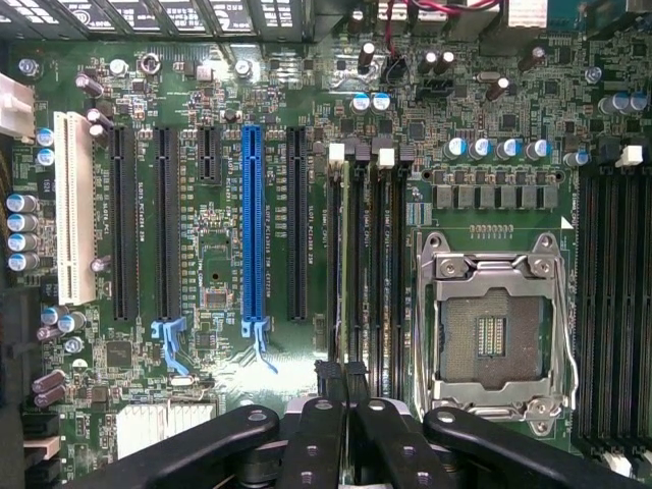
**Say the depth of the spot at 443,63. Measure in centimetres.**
18.3

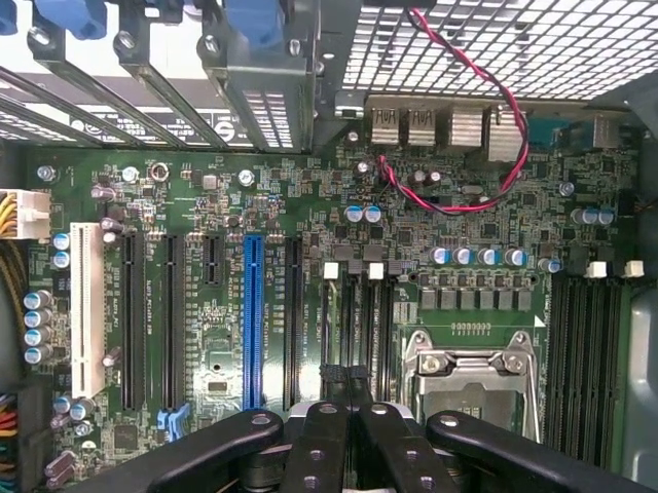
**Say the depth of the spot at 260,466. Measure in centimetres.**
9.3

